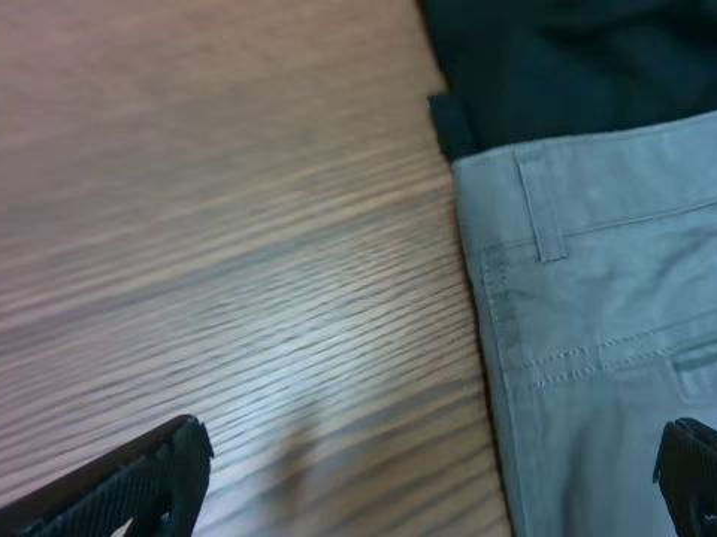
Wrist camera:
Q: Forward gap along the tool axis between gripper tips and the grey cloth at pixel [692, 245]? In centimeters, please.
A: Estimated 11.2cm.
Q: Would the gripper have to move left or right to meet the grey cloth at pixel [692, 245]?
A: Going by the photo, right.
